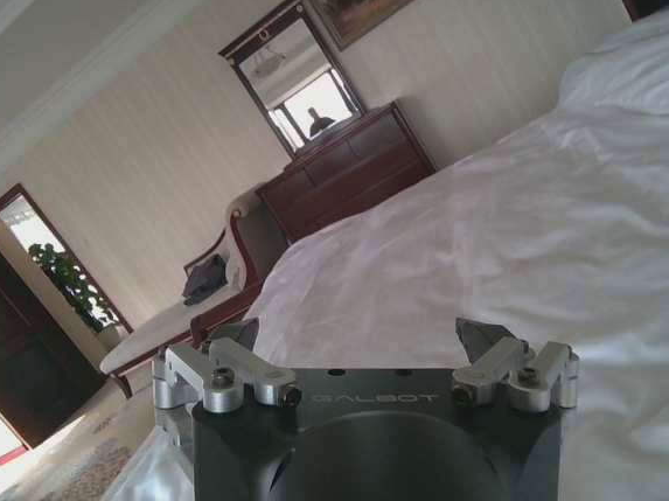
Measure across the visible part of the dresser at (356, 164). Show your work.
Actual size ≈ 114.4 cm
Edge pixels: (271, 212), (414, 133)
Size in pixels = sqrt((414 - 271)^2 + (212 - 133)^2) = 163 px
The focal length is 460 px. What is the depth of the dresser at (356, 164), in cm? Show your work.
Depth = focal length * actual size / size in pixels = 460 * 114.4 / 163 = 322.8 cm
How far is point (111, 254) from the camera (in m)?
4.18
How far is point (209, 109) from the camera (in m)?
3.64
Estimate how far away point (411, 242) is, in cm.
101.9
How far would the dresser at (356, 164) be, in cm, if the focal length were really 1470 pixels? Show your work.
Depth = focal length * actual size / size in pixels = 1470 * 114.4 / 163 = 1031.7 cm
